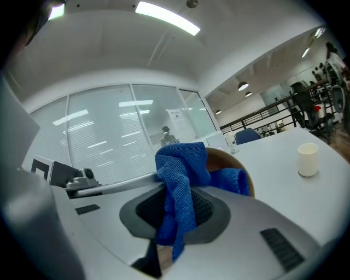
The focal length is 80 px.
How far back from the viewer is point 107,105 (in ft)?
3.028

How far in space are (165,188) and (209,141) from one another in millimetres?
329

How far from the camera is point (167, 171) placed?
0.277 feet

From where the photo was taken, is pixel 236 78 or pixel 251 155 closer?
pixel 251 155

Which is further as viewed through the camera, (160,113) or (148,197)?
(160,113)

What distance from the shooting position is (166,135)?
1.325m

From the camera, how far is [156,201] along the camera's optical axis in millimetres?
71

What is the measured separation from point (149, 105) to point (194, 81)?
6.421ft

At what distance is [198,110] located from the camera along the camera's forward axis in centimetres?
210.2

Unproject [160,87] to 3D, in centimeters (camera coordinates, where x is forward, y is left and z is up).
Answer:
(153.4, 36.1, 111.8)

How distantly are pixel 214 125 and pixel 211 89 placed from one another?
42.69 inches

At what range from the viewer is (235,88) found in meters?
2.841

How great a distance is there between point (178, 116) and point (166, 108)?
299mm

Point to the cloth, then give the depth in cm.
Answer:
(180, 163), 9.6 cm

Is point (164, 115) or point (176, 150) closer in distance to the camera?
point (176, 150)

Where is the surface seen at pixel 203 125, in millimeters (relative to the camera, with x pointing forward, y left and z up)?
(2002, -646, 383)

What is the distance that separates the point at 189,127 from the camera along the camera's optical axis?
5.550 feet

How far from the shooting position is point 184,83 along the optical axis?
2019 mm
